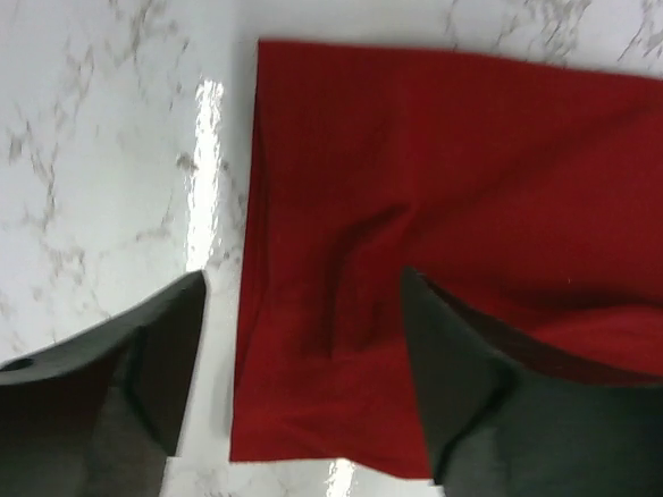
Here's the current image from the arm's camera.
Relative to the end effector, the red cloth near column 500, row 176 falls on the right.
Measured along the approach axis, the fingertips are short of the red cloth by 5.8 cm.
